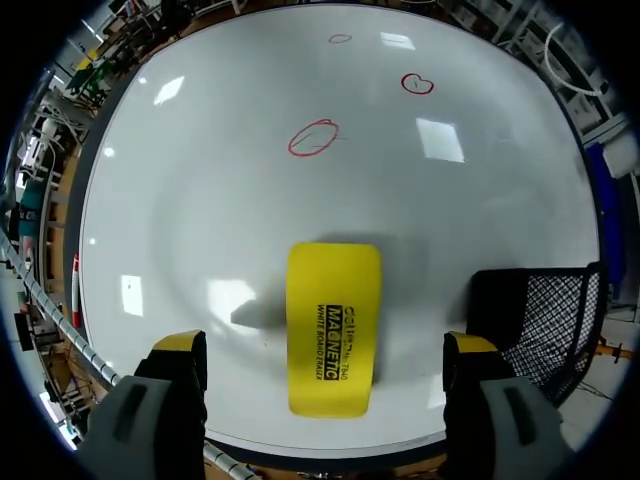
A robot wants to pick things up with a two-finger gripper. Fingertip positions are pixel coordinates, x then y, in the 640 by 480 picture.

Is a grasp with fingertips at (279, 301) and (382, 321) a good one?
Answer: Yes

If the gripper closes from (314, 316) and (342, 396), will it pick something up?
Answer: No

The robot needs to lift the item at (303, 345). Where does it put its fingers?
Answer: [[276, 330], [387, 333]]

